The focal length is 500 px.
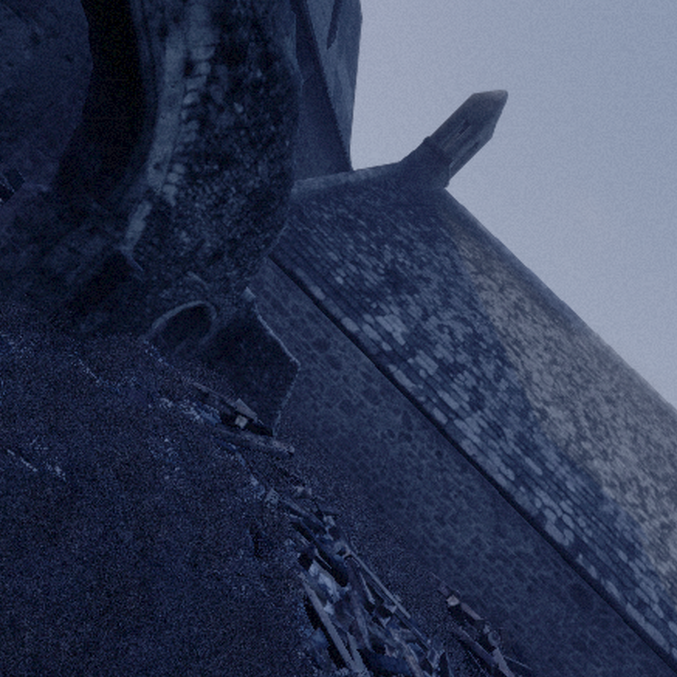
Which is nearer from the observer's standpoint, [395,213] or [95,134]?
[95,134]

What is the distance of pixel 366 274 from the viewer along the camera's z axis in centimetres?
1363

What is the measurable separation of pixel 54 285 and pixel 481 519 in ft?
31.8

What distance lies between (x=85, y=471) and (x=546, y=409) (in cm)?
1195

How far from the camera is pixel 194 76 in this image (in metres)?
5.28

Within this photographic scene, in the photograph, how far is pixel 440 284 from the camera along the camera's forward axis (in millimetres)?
14911

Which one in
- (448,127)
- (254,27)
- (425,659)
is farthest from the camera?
(448,127)

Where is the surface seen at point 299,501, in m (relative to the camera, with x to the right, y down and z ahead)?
(-0.64, 2.82, 8.34)

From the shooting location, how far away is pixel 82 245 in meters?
5.81

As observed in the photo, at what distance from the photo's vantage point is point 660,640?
1011cm

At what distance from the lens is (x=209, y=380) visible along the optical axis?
31.4 ft

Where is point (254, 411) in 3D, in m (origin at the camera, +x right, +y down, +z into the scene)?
(-1.60, 1.46, 9.66)

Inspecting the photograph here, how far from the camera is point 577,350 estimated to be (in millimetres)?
16221

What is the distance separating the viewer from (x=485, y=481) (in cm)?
1126

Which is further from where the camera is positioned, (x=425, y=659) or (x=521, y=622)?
(x=521, y=622)

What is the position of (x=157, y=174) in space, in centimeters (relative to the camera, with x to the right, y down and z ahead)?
(-201, -180, 583)

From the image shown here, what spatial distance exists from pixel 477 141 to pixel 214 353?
13922mm

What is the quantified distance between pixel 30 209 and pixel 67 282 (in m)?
0.84

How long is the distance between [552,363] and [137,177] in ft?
42.8

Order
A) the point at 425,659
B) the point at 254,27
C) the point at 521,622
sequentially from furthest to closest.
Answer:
the point at 521,622 → the point at 425,659 → the point at 254,27

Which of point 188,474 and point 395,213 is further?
point 395,213

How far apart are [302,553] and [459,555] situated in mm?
5835

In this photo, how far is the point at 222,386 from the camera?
9.32 meters
